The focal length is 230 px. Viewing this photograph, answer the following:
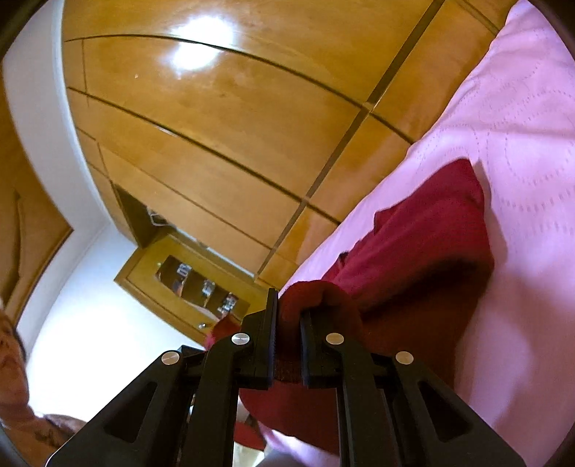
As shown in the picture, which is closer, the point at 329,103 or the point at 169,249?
the point at 329,103

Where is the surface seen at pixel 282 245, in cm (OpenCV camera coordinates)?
(-2.1, 5.5, 102.5)

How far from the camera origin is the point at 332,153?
1.944 ft

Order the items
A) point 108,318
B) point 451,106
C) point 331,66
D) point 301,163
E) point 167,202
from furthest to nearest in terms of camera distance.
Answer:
point 108,318, point 167,202, point 301,163, point 331,66, point 451,106

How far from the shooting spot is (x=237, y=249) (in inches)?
48.64

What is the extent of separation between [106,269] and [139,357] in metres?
1.172

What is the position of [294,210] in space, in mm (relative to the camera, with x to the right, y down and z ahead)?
(26, -84, 828)

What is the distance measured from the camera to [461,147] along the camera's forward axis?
0.727ft

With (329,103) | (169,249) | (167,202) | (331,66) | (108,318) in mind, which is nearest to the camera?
(331,66)

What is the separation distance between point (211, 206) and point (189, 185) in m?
0.145

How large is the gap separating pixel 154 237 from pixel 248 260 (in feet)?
6.535

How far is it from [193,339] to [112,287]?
1216mm

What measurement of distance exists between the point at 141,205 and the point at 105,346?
1729 millimetres

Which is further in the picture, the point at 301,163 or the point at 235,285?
the point at 235,285

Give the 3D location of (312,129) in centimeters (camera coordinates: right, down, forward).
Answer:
(6.6, -28.2, 56.2)

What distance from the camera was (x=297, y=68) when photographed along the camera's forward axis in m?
0.442

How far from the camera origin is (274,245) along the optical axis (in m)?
1.054

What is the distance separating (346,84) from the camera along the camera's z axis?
431 millimetres

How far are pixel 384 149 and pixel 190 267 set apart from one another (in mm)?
2675

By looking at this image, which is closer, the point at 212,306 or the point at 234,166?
the point at 234,166

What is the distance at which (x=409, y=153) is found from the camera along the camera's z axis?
399mm

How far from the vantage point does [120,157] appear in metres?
1.032

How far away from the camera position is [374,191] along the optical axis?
0.516 meters
